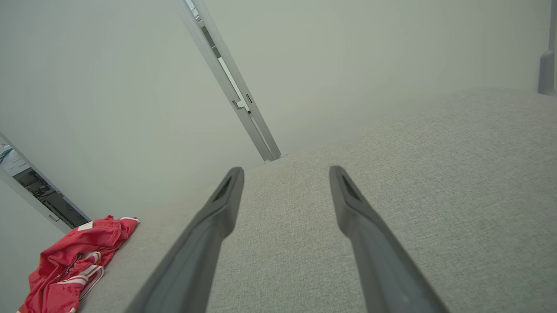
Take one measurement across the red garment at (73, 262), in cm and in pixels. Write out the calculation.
Real size: about 11.6 cm
Edge pixels: (51, 246), (98, 279)
Size in the image = sqrt((98 - 51)^2 + (279 - 246)^2) = 57 px
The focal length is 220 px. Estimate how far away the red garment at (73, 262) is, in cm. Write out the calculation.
Distance = focal length * real size / size in the image = 220 * 11.6 / 57 = 44.8 cm
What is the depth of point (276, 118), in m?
0.779
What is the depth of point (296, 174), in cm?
40.9
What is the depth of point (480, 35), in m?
0.618
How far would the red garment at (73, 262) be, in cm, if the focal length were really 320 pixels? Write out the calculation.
Distance = focal length * real size / size in the image = 320 * 11.6 / 57 = 65.1 cm
